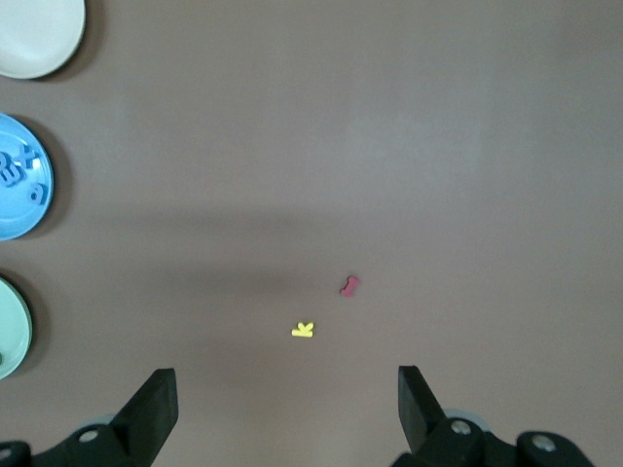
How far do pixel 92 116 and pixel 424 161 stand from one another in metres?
0.505

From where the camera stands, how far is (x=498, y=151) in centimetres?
54.5

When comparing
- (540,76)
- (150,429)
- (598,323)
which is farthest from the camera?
(598,323)

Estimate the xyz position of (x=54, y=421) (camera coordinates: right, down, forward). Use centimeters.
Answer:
(-45.4, 32.7, 65.3)

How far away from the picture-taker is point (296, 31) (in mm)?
535

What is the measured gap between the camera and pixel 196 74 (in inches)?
21.71

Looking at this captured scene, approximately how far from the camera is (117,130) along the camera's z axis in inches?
22.46

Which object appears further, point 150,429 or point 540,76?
point 540,76

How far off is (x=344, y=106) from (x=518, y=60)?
0.825ft

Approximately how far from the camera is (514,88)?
0.530 meters

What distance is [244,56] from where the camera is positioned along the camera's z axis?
1.786ft

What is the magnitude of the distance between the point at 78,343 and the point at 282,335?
0.348 m

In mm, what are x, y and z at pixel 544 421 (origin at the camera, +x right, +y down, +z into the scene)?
(374, 302, 604)

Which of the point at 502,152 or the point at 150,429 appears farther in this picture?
the point at 502,152

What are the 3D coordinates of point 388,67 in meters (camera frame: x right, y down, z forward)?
(0.108, -0.240, 0.536)

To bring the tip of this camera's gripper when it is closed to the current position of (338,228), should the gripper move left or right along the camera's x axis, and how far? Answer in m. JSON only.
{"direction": "right", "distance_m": 0.048}

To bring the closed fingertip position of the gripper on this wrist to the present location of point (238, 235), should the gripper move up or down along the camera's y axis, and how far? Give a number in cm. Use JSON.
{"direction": "up", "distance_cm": 5.8}

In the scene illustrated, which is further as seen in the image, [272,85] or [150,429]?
[272,85]

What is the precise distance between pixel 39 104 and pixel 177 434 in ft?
1.900

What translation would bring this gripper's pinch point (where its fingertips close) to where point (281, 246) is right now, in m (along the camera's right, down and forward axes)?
(-0.038, -0.042, 0.420)

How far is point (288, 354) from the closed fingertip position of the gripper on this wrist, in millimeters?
467

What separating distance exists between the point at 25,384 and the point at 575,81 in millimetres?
996

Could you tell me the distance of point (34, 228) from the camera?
0.601 m

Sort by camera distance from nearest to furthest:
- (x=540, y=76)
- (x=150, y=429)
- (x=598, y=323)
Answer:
(x=150, y=429) → (x=540, y=76) → (x=598, y=323)

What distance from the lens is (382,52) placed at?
53.3 cm

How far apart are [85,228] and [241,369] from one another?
339mm

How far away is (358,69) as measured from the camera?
53.8 cm
